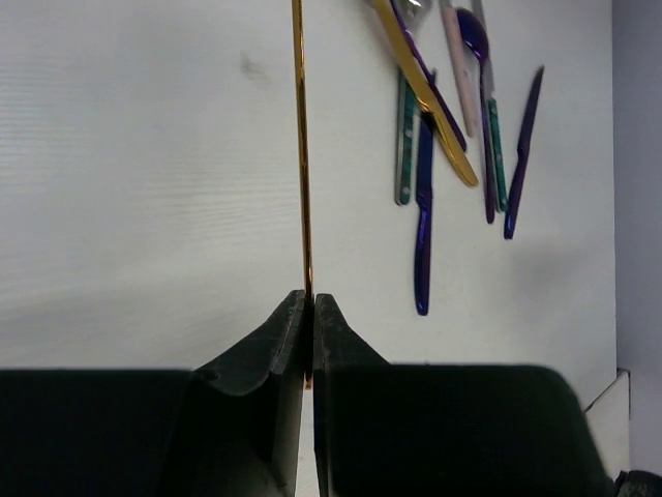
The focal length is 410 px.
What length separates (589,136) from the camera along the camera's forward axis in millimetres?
561

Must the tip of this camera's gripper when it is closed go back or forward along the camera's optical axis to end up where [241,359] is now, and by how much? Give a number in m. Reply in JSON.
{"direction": "back", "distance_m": 0.065}

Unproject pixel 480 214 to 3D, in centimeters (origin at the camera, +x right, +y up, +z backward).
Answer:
(15.5, 4.0, -40.7)

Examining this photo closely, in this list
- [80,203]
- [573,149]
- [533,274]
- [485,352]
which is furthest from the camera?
[573,149]

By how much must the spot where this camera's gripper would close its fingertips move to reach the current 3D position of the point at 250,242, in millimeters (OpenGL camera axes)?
(-43, 24, -106)

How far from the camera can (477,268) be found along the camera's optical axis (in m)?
0.408

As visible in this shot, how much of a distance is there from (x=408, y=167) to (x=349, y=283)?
0.108 metres

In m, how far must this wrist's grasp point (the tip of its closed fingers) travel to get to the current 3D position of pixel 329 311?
0.030

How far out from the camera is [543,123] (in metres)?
0.480

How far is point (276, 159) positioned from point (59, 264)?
5.38 inches

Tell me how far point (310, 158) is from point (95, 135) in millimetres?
131

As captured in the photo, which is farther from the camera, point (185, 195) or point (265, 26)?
point (265, 26)

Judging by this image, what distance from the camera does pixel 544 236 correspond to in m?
0.492

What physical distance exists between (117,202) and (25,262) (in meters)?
0.049

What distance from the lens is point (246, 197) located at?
25.2 cm

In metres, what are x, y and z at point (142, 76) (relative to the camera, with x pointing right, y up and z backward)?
(-0.098, 0.095, -0.212)

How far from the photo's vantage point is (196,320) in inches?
9.29

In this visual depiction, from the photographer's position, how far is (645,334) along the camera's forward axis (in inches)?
26.29

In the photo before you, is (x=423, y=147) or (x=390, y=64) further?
(x=423, y=147)

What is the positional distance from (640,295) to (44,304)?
31.82 inches

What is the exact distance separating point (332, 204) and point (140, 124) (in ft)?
0.442

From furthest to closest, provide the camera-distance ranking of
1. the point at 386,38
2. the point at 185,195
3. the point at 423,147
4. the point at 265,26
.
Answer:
the point at 423,147
the point at 386,38
the point at 265,26
the point at 185,195

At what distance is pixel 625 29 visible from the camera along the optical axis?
0.619 m

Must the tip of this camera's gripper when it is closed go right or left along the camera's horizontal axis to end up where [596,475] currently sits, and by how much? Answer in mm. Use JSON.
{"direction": "right", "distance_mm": 25}

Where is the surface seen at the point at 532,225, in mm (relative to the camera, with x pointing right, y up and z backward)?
(241, 35, -473)

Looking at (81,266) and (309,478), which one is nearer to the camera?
(81,266)

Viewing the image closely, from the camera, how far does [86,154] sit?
0.199 m
